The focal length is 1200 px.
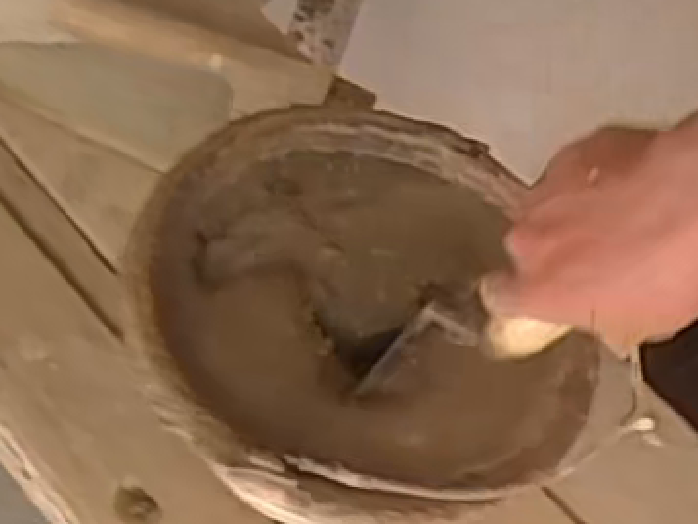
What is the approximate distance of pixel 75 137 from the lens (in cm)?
85.8

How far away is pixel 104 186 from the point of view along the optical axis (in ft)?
2.772

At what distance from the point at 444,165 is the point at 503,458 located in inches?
7.22

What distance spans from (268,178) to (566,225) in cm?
26.2

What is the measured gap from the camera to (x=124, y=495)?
28.36 inches

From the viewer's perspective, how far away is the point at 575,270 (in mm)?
486

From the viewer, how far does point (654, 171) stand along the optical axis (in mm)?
454

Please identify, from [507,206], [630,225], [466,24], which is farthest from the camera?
[466,24]

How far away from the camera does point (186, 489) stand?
73.3 centimetres

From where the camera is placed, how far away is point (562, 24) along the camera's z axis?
45.23 inches

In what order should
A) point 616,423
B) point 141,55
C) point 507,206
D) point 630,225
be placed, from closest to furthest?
point 630,225
point 616,423
point 507,206
point 141,55

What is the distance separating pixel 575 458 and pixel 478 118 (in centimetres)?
69.3

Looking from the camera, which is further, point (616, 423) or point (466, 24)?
point (466, 24)

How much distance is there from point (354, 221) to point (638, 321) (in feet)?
0.828

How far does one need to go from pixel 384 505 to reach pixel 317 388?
81mm

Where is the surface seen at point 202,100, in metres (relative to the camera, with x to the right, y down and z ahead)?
(-0.103, -0.113, 0.840)

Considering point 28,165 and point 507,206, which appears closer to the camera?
point 507,206

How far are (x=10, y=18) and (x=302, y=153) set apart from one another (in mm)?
286

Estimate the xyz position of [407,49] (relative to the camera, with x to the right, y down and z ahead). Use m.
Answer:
(0.061, -0.224, 1.278)

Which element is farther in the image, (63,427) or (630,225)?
(63,427)

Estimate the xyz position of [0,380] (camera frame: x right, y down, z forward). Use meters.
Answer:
(-0.220, 0.075, 0.743)

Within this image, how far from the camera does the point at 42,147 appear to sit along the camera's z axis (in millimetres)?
857

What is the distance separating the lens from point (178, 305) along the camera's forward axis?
64.1 centimetres
